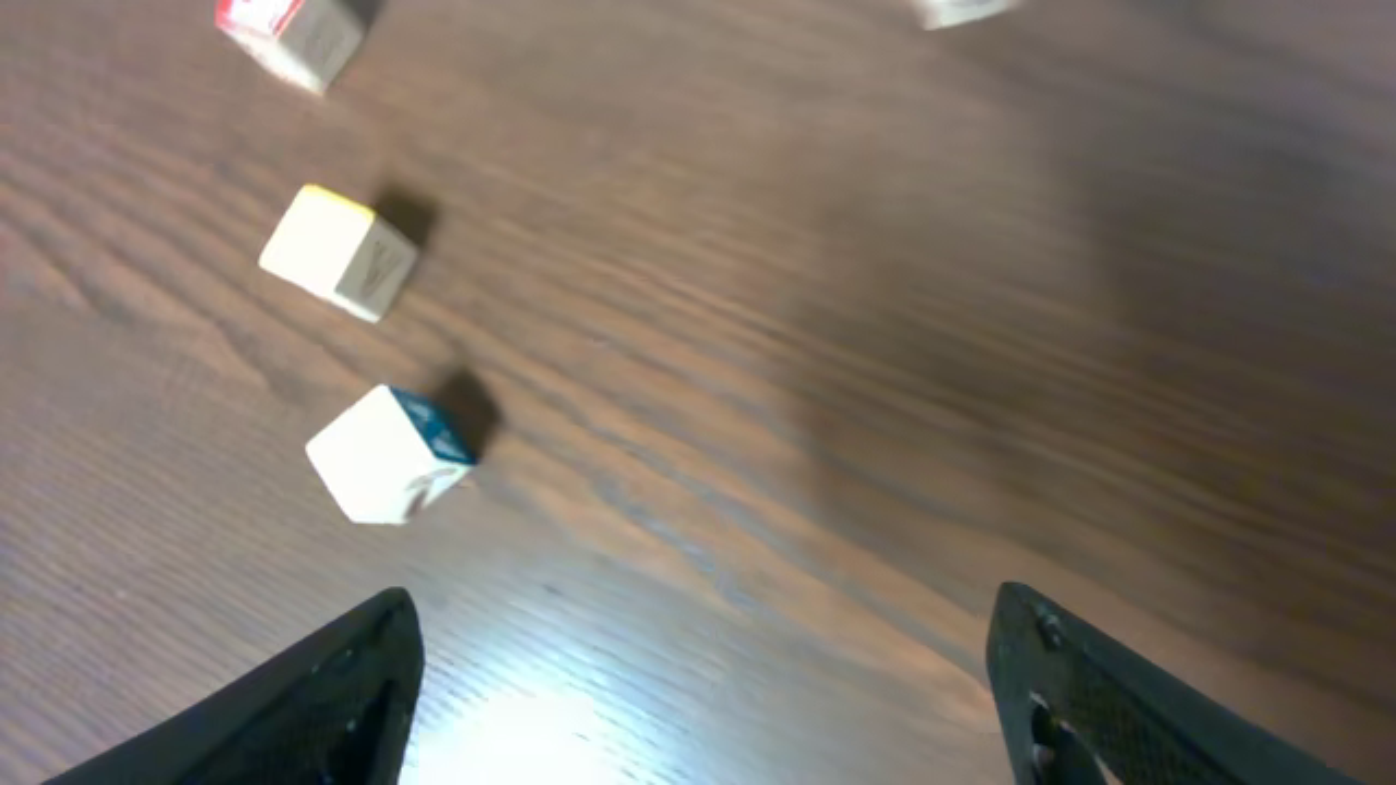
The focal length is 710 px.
To pick up the block located at (x=389, y=456), how wide is it across?
Around 4.0 centimetres across.
